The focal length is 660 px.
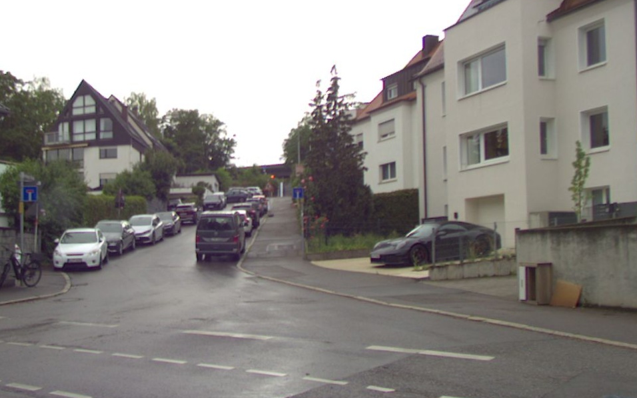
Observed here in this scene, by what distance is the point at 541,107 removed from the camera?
90.3 ft

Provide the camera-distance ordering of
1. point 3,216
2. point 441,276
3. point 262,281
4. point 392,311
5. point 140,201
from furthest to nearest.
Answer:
point 140,201, point 3,216, point 262,281, point 441,276, point 392,311

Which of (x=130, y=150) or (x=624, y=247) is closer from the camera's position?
(x=624, y=247)

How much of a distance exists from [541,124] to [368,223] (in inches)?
352

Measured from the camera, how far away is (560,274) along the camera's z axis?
14.3 m

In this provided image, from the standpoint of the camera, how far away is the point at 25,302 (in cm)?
1494

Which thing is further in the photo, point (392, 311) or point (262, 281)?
point (262, 281)

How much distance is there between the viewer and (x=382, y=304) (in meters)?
14.2

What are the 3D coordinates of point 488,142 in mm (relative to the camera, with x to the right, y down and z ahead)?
(7203, -2374, 31501)

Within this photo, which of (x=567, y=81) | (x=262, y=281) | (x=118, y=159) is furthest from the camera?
(x=118, y=159)

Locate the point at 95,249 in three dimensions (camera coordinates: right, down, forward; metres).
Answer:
(-8.17, 1.80, 23.50)

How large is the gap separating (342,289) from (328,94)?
17.4 metres

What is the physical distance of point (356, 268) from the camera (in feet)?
76.8

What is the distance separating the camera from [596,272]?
44.4 ft

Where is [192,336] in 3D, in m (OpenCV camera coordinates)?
(-1.86, 1.99, 9.73)

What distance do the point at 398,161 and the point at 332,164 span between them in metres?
14.1

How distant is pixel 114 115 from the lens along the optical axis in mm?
71932

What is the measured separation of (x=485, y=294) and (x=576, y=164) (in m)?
9.60

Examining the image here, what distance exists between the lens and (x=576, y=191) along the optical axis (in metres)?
23.8

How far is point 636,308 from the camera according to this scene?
12.8 meters

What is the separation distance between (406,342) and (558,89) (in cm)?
2100

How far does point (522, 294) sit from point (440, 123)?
20.0 meters
